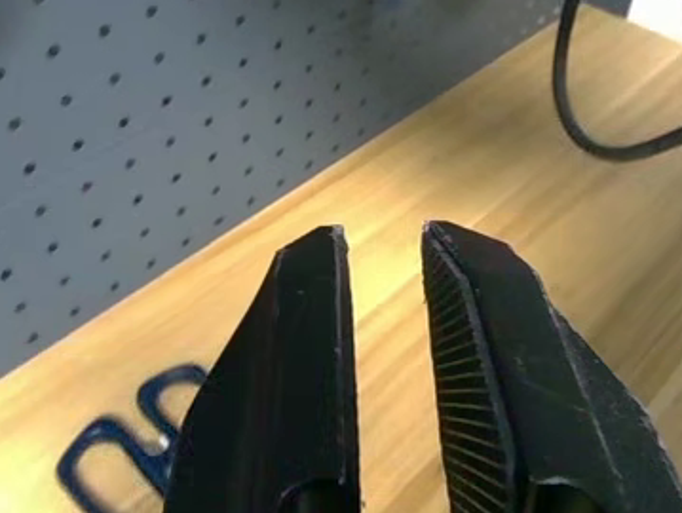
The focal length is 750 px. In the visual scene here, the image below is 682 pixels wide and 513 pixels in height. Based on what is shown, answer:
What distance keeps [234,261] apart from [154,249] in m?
0.048

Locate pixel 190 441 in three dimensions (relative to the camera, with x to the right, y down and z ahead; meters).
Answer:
(-0.014, 0.017, 0.070)

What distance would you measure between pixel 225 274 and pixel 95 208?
90mm

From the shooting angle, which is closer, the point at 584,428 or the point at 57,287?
the point at 584,428

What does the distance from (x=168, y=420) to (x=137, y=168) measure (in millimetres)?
123

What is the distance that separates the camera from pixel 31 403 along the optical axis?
36.6cm

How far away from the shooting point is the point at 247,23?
0.361 metres

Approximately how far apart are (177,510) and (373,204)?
40.5cm

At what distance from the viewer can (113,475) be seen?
0.341m

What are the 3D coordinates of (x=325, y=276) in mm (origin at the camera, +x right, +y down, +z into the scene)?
(-2, 2, 83)

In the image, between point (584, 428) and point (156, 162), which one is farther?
point (156, 162)

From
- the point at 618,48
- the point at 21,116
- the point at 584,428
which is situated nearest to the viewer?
the point at 584,428

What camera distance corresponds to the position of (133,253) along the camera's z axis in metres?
0.399

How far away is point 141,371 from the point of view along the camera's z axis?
37.9 cm

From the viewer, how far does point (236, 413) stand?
70mm

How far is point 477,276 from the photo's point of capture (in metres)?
0.083

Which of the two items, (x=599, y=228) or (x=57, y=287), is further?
(x=599, y=228)

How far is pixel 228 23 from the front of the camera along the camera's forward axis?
13.89 inches

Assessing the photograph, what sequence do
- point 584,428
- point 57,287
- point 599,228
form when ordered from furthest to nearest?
1. point 599,228
2. point 57,287
3. point 584,428

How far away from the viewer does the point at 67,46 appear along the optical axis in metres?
0.296

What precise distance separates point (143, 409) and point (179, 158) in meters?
0.126

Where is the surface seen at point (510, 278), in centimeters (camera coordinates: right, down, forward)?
(1.8, 0.2, 8.3)

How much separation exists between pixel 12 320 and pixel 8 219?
6.1cm
